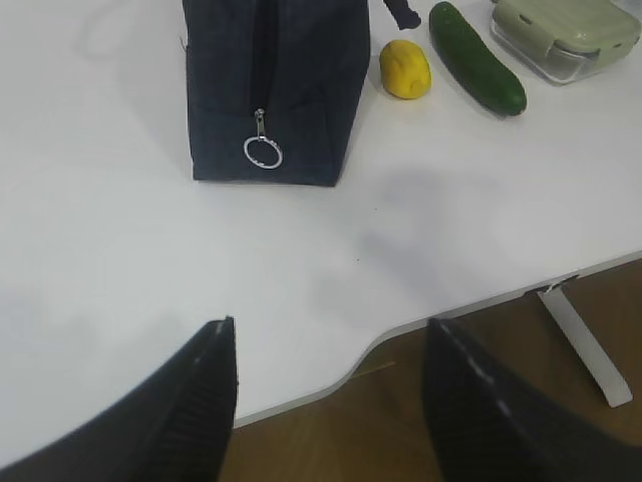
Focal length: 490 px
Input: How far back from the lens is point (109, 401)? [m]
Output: 0.34 m, roughly.
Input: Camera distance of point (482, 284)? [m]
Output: Roughly 0.40 m.
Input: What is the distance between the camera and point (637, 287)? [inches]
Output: 51 in.
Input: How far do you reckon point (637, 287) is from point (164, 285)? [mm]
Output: It's about 1319 mm.
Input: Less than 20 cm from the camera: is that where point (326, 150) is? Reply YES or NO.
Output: NO
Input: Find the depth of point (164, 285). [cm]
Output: Approximately 39 cm.
